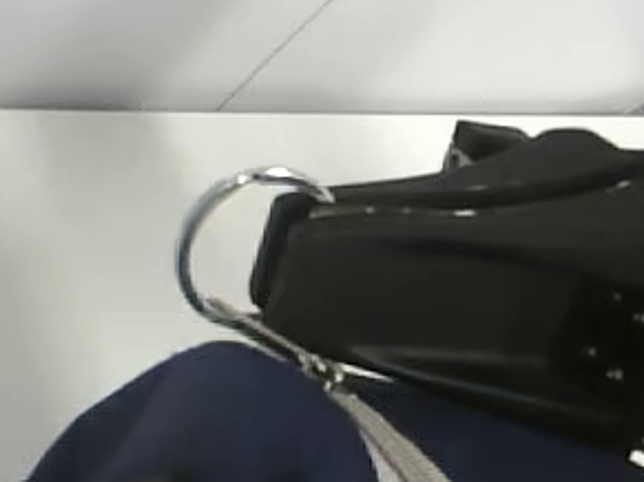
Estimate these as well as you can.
[request] From the viewpoint of this shot, is the spot at pixel 600,407 under 40 cm away? Write 1 for yes and 0 for no.
[reply] 1
[request] Which is closest to the camera between the spot at pixel 299,268 and the spot at pixel 417,135?
[reply] The spot at pixel 299,268
[request] Which is the far one, the spot at pixel 397,78 or the spot at pixel 138,182?
[reply] The spot at pixel 397,78
